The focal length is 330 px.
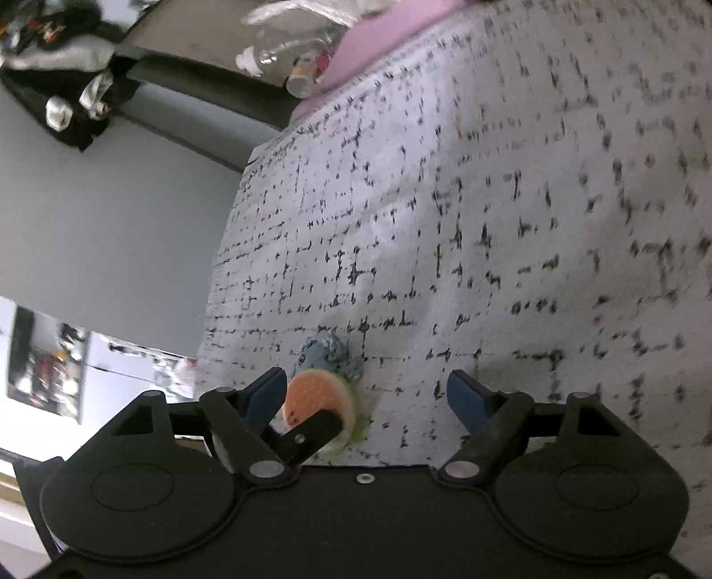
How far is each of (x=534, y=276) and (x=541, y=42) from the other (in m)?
0.179

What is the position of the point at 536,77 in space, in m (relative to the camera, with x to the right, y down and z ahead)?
(0.114, -0.143, 0.164)

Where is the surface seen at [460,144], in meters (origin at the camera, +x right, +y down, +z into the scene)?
(0.064, -0.101, 0.202)

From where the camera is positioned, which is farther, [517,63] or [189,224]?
[189,224]

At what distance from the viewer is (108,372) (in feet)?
5.974

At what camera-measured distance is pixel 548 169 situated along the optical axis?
5.92 inches

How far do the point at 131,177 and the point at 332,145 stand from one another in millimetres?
1264

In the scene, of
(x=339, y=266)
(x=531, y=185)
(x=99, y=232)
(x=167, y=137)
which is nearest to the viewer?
(x=531, y=185)

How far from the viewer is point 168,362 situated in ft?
4.397

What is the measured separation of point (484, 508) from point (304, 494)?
31mm

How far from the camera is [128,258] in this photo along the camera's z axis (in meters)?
1.090

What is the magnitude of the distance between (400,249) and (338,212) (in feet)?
0.307

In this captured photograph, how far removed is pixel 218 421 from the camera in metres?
0.073

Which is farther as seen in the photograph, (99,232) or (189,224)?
(189,224)

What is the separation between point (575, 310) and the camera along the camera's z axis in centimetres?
12.4

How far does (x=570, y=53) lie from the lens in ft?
0.480

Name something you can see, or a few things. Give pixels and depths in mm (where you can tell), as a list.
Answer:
- blue plush [327, 353]: 241 mm
- burger plush [318, 403]
- grey wall [111, 222]: 1033 mm

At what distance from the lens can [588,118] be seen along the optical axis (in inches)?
5.35
